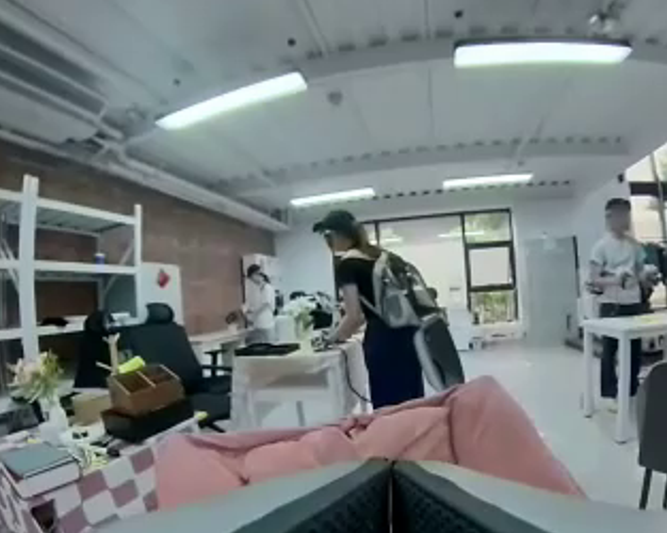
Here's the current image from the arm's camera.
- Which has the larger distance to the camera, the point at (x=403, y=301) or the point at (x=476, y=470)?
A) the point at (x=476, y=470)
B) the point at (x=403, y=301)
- B
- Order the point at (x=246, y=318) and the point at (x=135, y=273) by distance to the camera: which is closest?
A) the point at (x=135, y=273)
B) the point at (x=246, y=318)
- A
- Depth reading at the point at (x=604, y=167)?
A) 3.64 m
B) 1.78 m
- A
